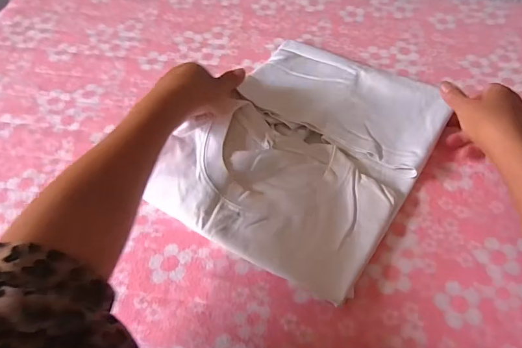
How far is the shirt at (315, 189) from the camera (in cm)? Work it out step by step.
Edge pixels: (348, 59), (240, 258)
True size ≈ 27.2 cm
Size in pixels = √((348 − 240)² + (258 − 59)²) = 226 px
Focal length ≈ 400 px
Depth = focal length × true size / size in pixels = 400 × 27.2 / 226 = 48.1 cm
